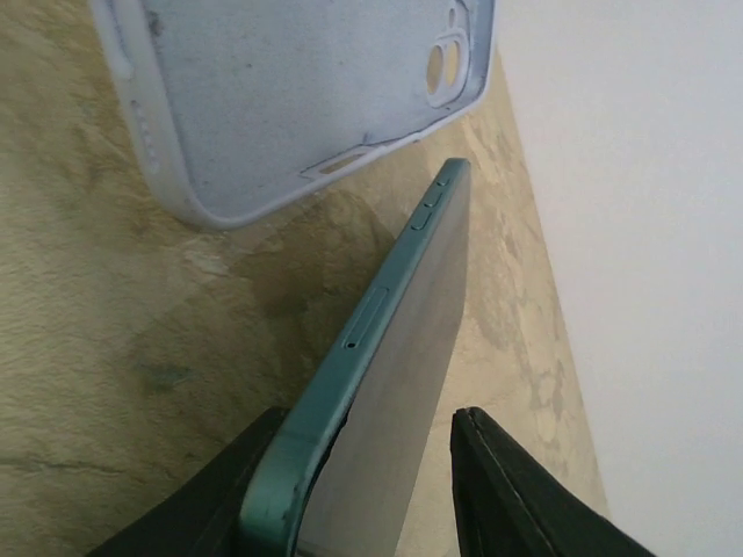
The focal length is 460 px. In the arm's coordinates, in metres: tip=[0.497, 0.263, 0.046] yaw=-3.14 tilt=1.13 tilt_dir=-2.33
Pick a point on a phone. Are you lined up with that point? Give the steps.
Phone: at (329, 493)
Where the gripper would land if lowered vertically: (269, 427)
Error right in the picture ≈ -0.030 m, ignoring height (the point only appears right of the landing spot because of the viewpoint)
Error up in the picture ≈ -0.005 m
Picture right, in the arm's axes = (cos(yaw), sin(yaw)) = (cos(-3.14), sin(-3.14)) = (-1.000, -0.002)
Picture up, in the arm's axes = (-sin(yaw), cos(yaw)) = (0.002, -1.000)
Move = error right × picture right + error up × picture up = -0.030 × (-1.000, -0.002) + (-0.005) × (0.002, -1.000) = (0.030, 0.005) m
New position = tip + move = (0.497, 0.263) + (0.030, 0.005) = (0.527, 0.268) m
Distance to move = √(0.030² + 0.005²) = 0.030 m
Lined up (within 0.02 m)? 0.030 ≥ 0.02, so no
